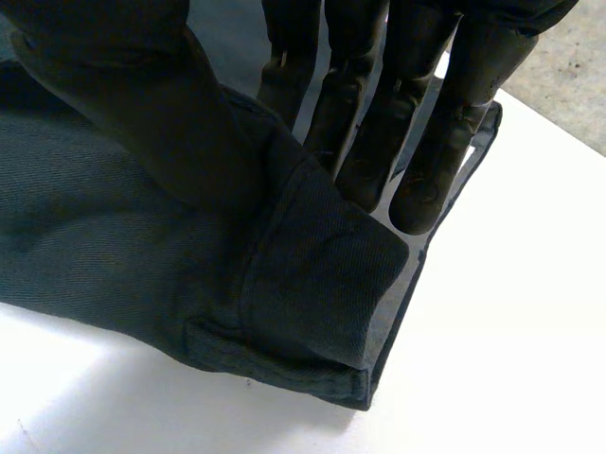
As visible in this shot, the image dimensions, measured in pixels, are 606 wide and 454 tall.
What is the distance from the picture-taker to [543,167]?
0.392 m

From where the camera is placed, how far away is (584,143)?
0.561 meters

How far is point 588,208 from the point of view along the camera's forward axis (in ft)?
1.189

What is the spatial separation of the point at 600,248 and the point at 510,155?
0.122m

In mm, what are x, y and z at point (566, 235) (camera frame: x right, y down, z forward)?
(215, 10, 297)

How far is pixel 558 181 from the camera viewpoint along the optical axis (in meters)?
0.383

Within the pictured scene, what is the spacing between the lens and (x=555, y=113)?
0.573 meters

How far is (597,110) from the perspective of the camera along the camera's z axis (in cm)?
53.9

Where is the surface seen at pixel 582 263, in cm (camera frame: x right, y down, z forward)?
(21.2, 3.0, 27.7)

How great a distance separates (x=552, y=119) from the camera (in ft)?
1.890

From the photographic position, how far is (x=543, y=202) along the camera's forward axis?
32.4 cm

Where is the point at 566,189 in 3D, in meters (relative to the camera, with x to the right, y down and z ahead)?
(0.271, -0.035, 0.375)

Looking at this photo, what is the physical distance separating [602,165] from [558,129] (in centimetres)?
8.5

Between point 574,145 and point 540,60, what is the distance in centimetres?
14.6

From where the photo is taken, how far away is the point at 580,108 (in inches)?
21.66
